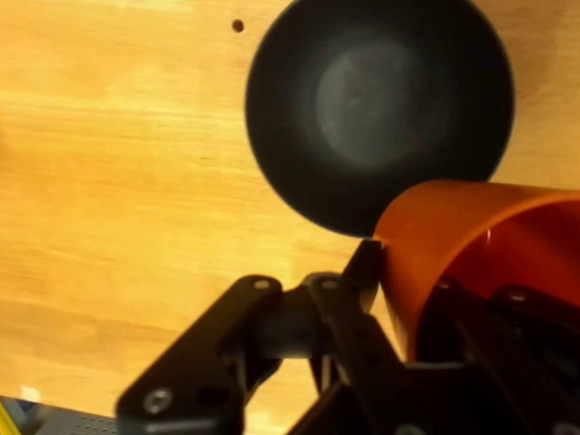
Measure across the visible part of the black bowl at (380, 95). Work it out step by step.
Actual size ~ 17.2 cm
Edge pixels: (246, 118), (512, 118)
Apparent size = 512 - 246 = 266 px
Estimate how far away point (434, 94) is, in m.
0.334
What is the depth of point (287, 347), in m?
0.116
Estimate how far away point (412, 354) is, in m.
0.091
